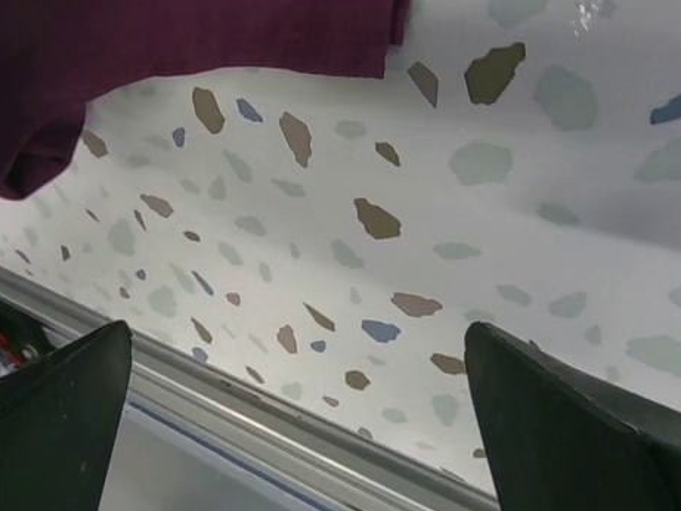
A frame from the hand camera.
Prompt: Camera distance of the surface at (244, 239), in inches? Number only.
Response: 10.2

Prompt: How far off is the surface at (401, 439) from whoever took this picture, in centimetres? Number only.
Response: 28.8

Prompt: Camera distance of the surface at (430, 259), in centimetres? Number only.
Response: 20.9

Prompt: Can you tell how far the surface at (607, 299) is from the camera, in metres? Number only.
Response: 0.182

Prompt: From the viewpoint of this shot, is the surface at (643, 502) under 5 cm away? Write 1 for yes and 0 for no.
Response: 0

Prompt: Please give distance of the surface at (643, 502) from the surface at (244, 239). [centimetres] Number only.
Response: 20.5

